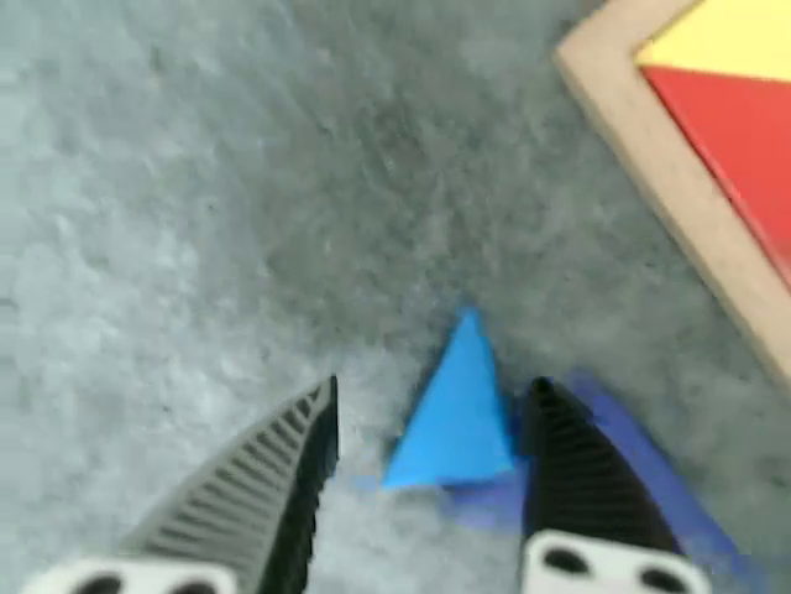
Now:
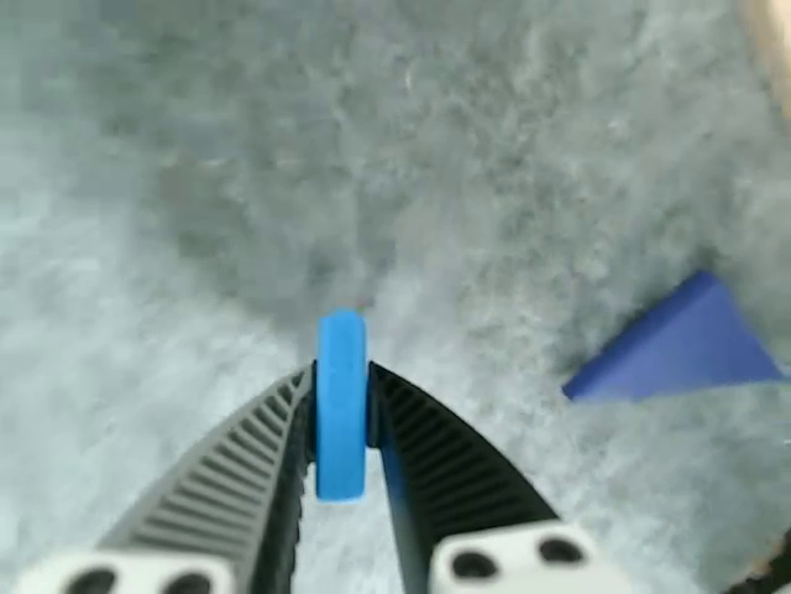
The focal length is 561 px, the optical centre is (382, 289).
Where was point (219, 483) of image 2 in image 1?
on the gripper
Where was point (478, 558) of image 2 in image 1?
on the gripper
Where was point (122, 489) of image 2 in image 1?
[36, 573]
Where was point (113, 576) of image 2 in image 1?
on the gripper
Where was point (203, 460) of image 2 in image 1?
on the gripper
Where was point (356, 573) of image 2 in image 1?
out of view
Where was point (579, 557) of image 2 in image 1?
on the gripper
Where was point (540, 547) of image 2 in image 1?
on the gripper
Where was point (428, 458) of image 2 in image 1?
on the gripper
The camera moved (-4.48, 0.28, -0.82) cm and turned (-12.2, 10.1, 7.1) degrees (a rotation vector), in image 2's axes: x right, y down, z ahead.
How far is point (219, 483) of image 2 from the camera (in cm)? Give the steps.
In image 1: it moves with the camera, so can't triangulate
Depth by eye ≈ 8.8 cm
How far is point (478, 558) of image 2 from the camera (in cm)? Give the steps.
In image 1: it moves with the camera, so can't triangulate
Depth by eye ≈ 7.2 cm
